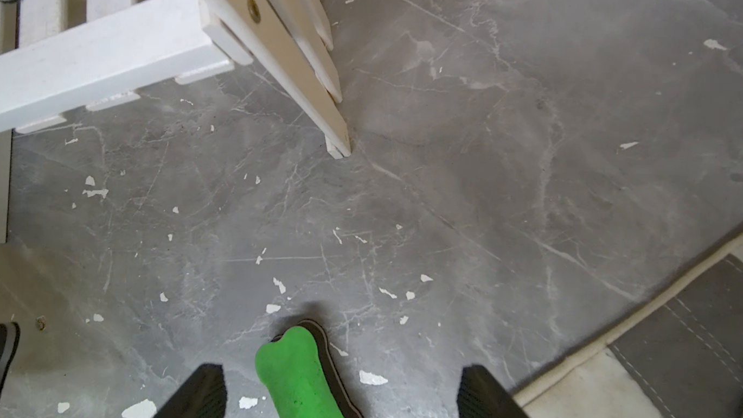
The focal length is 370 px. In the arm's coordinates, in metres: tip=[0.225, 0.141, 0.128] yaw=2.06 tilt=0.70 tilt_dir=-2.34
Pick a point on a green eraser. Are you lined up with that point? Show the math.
Green eraser: pixel (307, 394)
Going straight down, the gripper lands at: (389, 313)
Error right in the picture ≈ -0.042 m
Error up in the picture ≈ -0.039 m
Picture right, in the arm's axes = (cos(yaw), sin(yaw)) = (cos(2.06), sin(2.06)) = (-0.470, 0.883)
Picture up, in the arm's axes = (-sin(yaw), cos(yaw)) = (-0.883, -0.470)
Move = error right × picture right + error up × picture up = -0.042 × (-0.470, 0.883) + (-0.039) × (-0.883, -0.470) = (0.054, -0.019) m
Target = tip + move = (0.225, 0.141) + (0.054, -0.019) = (0.279, 0.122) m
Length of the move = √(0.054² + (-0.019)²) = 0.057 m
Lined up (within 0.02 m)? 0.057 ≥ 0.02, so no
